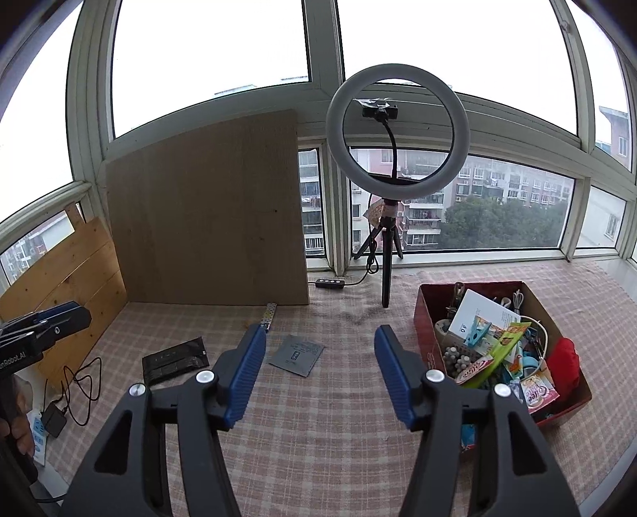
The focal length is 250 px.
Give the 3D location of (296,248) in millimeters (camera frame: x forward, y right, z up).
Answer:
(489, -46, 33)

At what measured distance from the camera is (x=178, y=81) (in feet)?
1.32

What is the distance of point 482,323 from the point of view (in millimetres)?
299

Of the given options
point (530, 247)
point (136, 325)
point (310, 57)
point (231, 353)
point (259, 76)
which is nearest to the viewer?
point (231, 353)

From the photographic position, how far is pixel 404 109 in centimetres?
39.7

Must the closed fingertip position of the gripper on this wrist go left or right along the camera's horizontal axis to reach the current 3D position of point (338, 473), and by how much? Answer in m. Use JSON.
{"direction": "right", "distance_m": 0.023}

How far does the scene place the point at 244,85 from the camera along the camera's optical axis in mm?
419

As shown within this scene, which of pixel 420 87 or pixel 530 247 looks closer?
pixel 420 87

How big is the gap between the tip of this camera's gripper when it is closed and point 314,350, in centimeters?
30.5

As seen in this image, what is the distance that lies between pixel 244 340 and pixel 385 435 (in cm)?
28.9

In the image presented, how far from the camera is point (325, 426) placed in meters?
0.29

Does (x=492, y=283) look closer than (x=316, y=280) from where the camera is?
Yes

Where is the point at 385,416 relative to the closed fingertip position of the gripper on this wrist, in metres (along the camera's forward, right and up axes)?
(0.166, 0.094, -0.181)

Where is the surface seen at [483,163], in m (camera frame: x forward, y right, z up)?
(0.503, 0.434, 0.272)

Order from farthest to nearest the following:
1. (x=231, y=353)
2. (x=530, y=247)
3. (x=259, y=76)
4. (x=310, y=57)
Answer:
1. (x=530, y=247)
2. (x=259, y=76)
3. (x=310, y=57)
4. (x=231, y=353)

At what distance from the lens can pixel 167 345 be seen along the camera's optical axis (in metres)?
0.43

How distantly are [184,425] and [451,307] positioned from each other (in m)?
0.43

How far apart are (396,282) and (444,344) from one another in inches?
10.66

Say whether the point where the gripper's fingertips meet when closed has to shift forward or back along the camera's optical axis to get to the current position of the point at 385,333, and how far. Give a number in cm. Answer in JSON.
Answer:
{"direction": "back", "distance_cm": 2.2}

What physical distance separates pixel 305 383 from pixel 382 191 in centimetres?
35.7

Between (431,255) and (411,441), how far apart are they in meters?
0.50

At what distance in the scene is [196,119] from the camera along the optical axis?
0.42m

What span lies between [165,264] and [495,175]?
2.946ft

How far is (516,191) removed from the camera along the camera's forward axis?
0.53m

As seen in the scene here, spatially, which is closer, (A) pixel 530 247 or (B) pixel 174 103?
(B) pixel 174 103

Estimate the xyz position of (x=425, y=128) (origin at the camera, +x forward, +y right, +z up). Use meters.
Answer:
(0.416, 0.219, 0.284)

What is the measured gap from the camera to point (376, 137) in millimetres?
458
